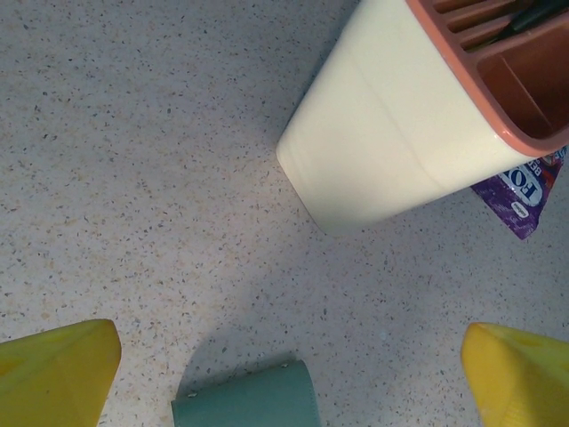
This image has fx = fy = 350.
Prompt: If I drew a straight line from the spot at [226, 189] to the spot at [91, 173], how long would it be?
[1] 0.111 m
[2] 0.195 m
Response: 1

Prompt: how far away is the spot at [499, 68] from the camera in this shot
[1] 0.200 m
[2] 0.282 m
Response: 1

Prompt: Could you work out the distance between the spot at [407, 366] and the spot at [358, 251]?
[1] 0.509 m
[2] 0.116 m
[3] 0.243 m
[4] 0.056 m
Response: 2

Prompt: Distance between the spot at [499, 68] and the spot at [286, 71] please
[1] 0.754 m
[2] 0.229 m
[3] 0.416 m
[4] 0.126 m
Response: 2

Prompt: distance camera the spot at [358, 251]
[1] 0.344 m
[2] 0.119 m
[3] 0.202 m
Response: 1

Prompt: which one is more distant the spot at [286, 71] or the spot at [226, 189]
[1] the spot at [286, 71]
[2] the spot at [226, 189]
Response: 1

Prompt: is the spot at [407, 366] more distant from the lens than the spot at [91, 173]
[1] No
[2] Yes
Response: 2

